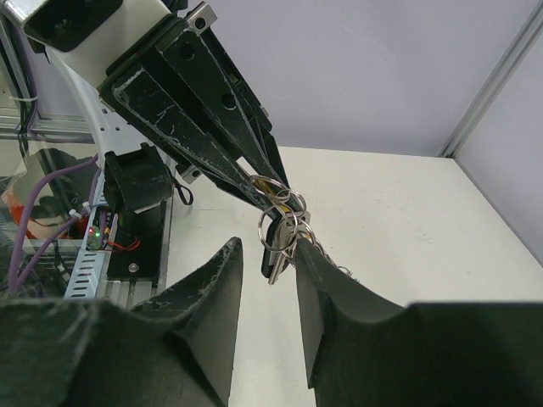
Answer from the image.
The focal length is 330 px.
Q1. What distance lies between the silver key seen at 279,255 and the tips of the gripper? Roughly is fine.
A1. Approximately 4cm.

